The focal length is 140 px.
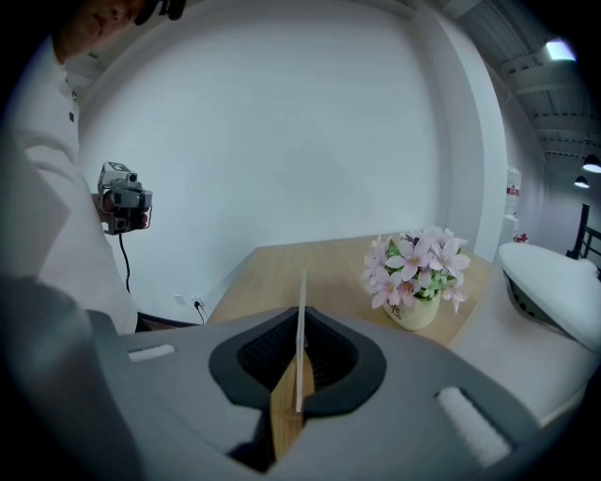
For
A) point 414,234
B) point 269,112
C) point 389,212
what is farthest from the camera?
point 389,212

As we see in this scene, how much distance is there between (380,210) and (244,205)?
0.69m

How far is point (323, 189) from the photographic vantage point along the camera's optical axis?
2.104 feet

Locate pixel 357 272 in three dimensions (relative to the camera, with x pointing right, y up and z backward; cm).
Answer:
(17.8, -10.9, -43.0)

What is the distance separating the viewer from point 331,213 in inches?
26.60

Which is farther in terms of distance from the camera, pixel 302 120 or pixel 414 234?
pixel 302 120

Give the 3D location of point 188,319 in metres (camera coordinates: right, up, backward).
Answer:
(-1.007, -0.721, -0.959)

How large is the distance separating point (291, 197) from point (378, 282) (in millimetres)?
547

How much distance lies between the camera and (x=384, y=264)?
21.1 centimetres

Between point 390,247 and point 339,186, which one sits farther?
point 339,186

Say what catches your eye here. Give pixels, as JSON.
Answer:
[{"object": "wooden holder", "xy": [285, 417]}, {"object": "card", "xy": [301, 329]}]

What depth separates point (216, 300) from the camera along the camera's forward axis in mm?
872

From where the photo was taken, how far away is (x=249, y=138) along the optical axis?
1.870 feet

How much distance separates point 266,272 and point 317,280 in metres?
0.19

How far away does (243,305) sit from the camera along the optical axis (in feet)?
1.16

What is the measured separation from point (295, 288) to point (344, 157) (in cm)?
59.9

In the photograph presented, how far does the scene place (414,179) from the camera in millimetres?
609

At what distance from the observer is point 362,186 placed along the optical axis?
2.074 feet
